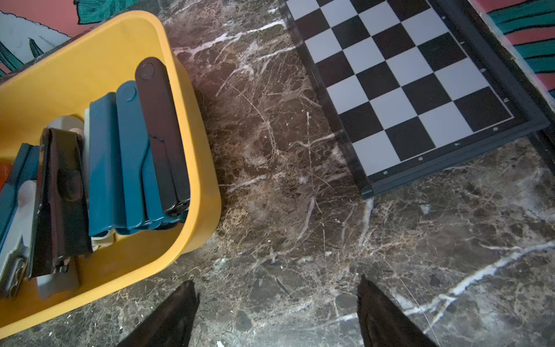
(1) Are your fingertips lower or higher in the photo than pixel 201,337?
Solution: higher
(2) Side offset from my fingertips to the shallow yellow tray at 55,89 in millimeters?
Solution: 271 millimeters left
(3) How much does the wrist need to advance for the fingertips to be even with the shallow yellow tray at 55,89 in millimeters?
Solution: ~193 millimeters
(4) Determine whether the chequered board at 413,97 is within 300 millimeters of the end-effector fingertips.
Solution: yes
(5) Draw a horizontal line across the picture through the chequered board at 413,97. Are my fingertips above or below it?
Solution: below
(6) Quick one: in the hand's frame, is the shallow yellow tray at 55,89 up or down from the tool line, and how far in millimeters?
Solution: 72 millimeters up
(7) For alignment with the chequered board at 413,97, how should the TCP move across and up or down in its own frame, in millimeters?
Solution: 114 millimeters right, 72 millimeters up
